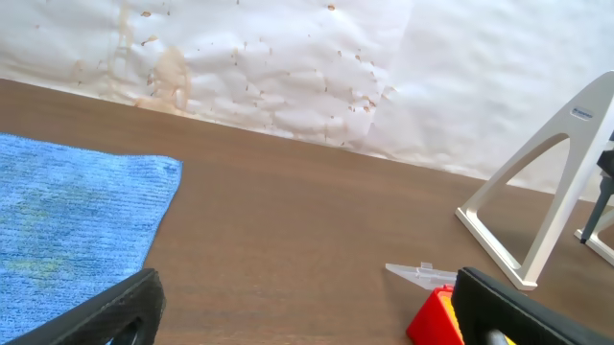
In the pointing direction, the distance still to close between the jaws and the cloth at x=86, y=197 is 20 centimeters.
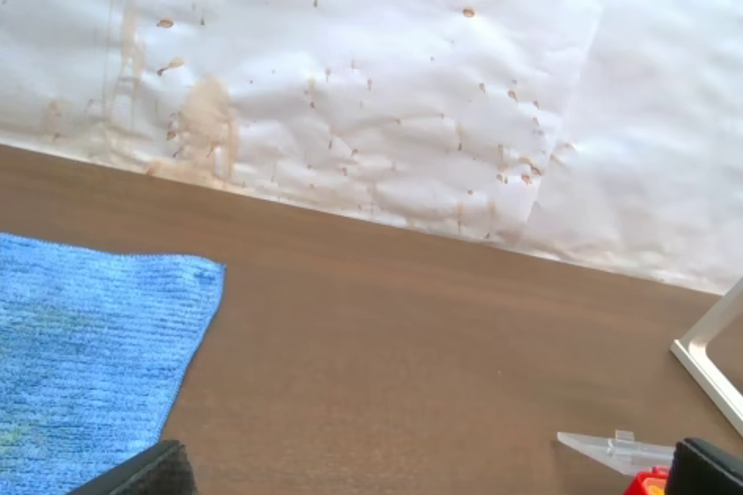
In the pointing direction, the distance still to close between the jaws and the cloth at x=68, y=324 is 20 centimeters.
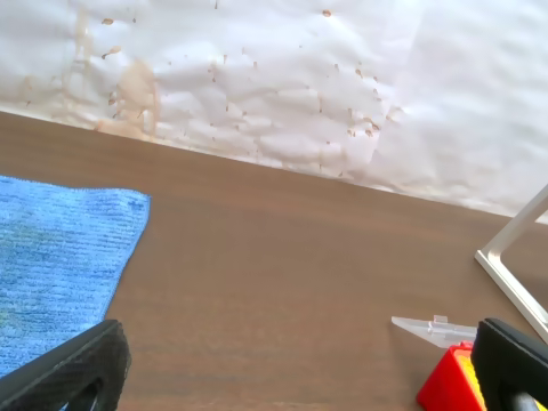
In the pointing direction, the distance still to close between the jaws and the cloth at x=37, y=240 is 20 centimeters.
